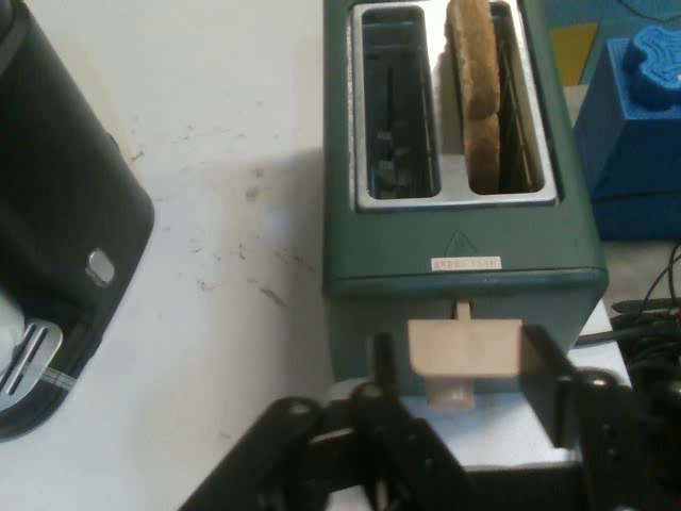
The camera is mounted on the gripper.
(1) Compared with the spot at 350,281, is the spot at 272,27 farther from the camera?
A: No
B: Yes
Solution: B
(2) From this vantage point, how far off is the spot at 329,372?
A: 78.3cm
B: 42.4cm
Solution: B
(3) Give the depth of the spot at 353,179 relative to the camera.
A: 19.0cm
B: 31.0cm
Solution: B
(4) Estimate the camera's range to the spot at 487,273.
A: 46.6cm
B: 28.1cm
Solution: B
